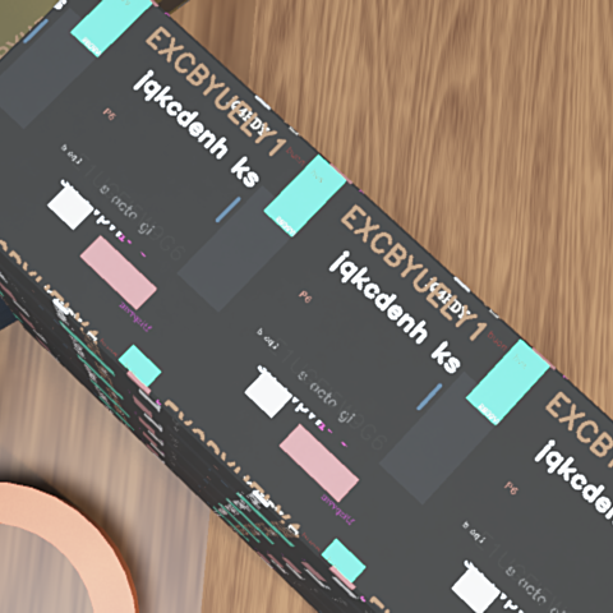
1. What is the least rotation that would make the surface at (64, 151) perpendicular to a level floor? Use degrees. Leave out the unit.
90
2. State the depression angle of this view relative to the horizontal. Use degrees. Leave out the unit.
79
